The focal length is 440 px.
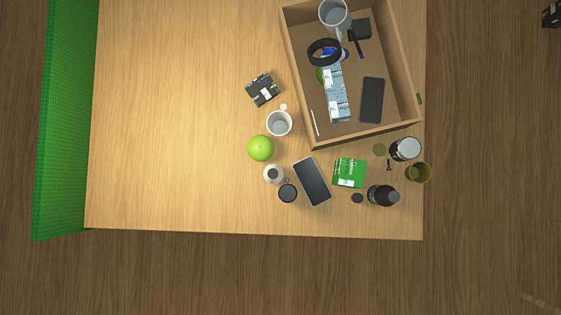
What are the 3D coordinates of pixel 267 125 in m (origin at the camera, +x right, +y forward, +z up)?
(-0.035, 1.255, 0.090)

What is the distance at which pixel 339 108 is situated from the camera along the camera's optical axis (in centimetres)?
116.0

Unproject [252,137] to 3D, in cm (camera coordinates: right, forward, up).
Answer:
(-8.3, 130.8, 5.9)

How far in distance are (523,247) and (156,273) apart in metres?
1.807

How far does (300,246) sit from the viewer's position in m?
2.187

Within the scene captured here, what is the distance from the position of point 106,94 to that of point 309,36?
2.137ft

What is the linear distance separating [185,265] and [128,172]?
3.174 feet

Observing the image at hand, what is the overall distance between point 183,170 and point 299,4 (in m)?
0.594

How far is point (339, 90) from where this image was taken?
3.850 ft

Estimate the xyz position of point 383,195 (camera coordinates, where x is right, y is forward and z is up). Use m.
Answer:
(0.271, 1.160, -0.100)

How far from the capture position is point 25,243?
2219 millimetres

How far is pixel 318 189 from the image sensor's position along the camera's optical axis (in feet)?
4.367

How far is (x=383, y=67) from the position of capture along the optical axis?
135.4cm

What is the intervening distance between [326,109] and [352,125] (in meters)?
0.094

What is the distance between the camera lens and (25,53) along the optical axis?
2.278 m

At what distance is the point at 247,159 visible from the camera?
1.352 m

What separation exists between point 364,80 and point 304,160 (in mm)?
304

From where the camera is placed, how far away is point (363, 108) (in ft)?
4.396
